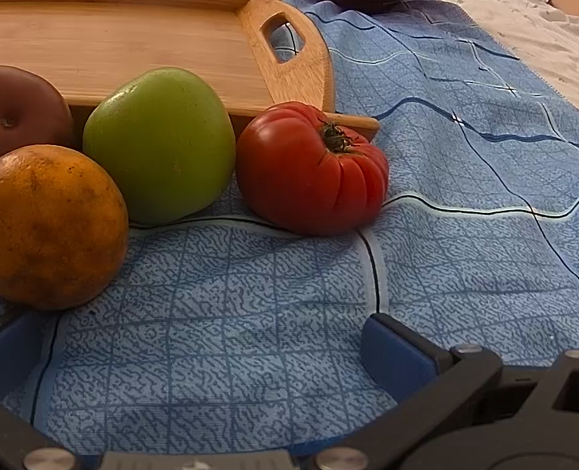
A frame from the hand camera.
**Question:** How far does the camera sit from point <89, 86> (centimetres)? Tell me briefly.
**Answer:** Roughly 26 cm from the viewpoint.

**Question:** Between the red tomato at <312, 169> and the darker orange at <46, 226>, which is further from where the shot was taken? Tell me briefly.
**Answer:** The red tomato is more distant.

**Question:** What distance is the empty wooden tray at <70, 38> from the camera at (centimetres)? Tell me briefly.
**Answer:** 31 cm, roughly.

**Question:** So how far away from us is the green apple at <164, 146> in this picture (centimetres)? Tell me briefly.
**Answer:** Close to 17 cm.

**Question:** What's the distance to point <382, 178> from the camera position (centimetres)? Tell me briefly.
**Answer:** Close to 20 cm.

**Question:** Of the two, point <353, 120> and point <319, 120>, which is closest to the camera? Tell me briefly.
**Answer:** Going with point <319, 120>.

